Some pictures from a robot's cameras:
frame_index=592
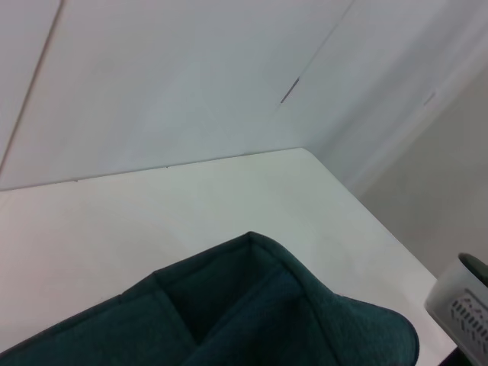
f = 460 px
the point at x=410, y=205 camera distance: 68.2 in
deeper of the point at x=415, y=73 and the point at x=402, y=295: the point at x=415, y=73
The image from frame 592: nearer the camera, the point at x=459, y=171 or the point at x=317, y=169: the point at x=317, y=169
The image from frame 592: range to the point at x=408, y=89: 42.5 in
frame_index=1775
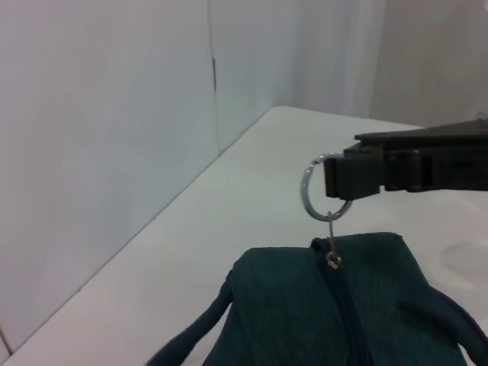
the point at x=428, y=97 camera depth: 61.8 in
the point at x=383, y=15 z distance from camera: 61.2 in
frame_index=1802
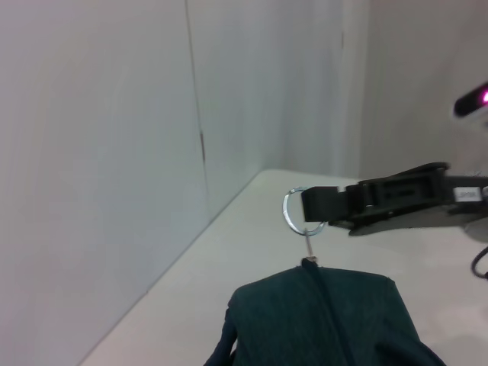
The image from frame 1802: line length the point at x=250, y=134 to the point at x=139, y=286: 13.8 in
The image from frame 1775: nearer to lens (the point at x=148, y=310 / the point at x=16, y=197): the point at x=16, y=197
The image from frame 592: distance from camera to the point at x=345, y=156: 46.3 in
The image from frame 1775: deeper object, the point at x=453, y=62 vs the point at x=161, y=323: the point at x=453, y=62
